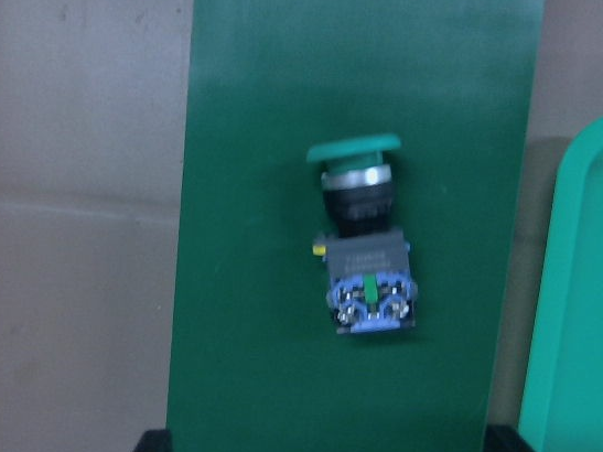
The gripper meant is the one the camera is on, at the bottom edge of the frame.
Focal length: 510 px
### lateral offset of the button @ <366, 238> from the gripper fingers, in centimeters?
right by 2.1 cm

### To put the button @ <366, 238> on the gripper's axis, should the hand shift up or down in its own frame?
up

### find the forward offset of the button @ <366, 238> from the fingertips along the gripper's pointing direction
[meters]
0.063 m

